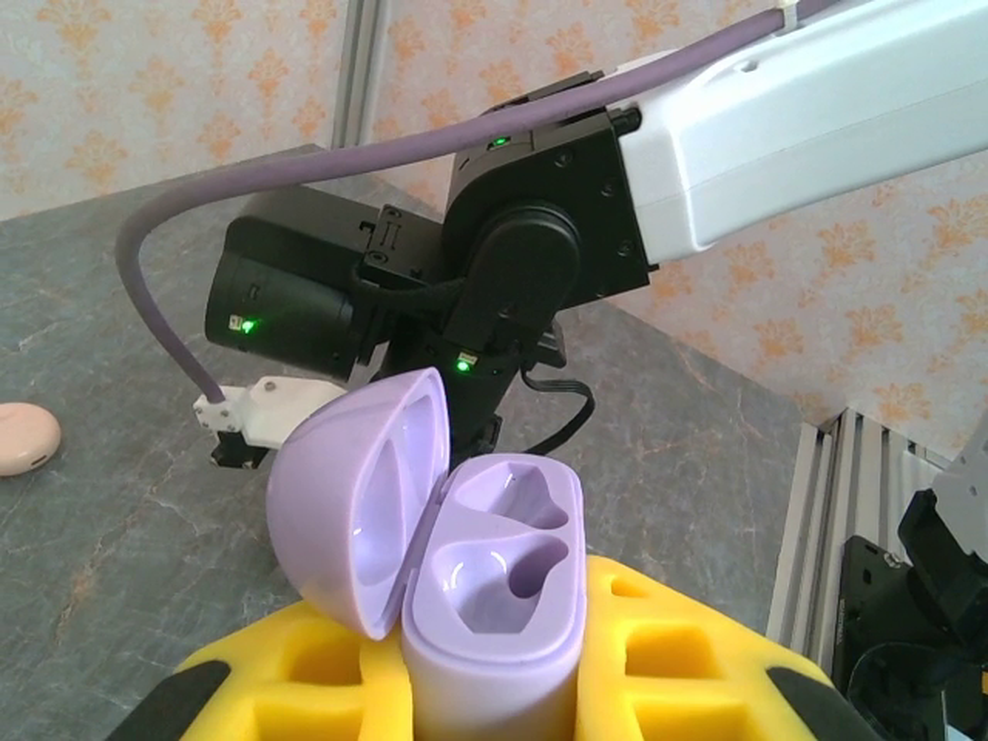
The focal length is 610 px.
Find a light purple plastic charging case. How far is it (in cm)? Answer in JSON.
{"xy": [423, 521], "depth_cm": 8.2}
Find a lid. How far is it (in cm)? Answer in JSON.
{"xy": [358, 470], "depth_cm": 6.2}
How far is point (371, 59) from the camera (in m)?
0.776
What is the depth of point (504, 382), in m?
0.244
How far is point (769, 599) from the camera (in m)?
0.448
